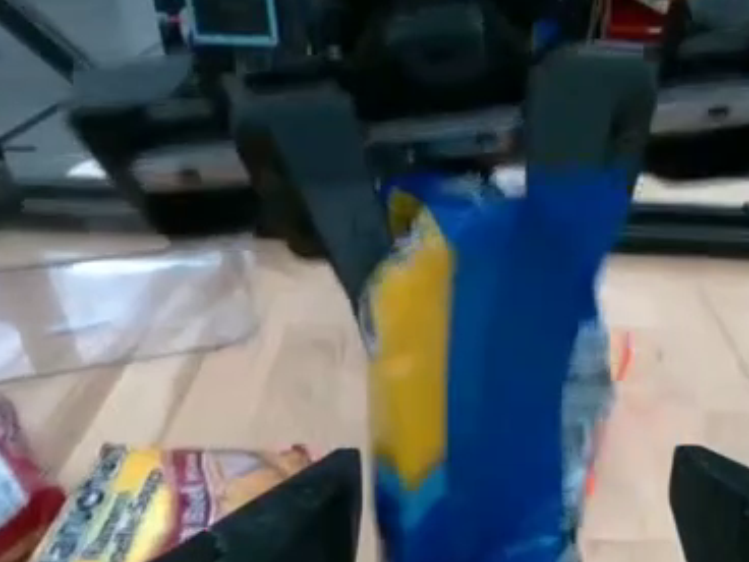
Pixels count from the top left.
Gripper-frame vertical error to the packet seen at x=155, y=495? 4.2 in down
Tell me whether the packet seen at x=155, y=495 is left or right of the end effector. left
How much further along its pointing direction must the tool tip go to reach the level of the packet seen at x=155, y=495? ~6.3 in
